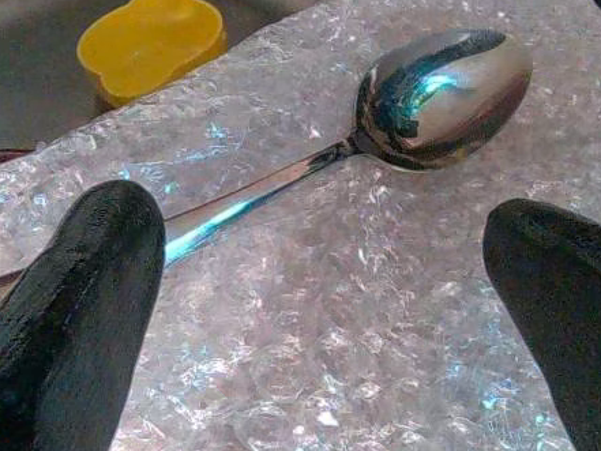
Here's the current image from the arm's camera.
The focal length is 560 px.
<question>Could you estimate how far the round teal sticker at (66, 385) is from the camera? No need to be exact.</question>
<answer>Can't see any round teal sticker</answer>
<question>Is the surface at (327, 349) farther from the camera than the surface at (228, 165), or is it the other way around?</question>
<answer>The surface at (228, 165)</answer>
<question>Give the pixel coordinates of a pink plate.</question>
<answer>No pink plate visible</answer>
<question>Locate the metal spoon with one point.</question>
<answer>(436, 101)</answer>
